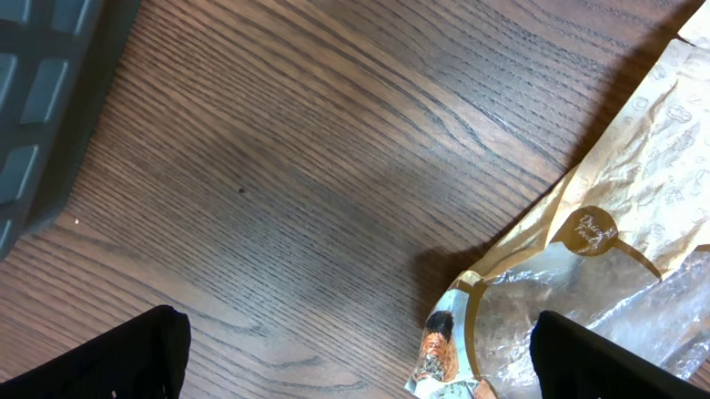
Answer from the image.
measured depth of the point at (355, 216) - 190 mm
far object the point at (549, 109) vs the point at (144, 321) - the point at (549, 109)
depth of the point at (356, 203) - 188 mm
more distant: the point at (519, 75) or the point at (314, 367) - the point at (314, 367)
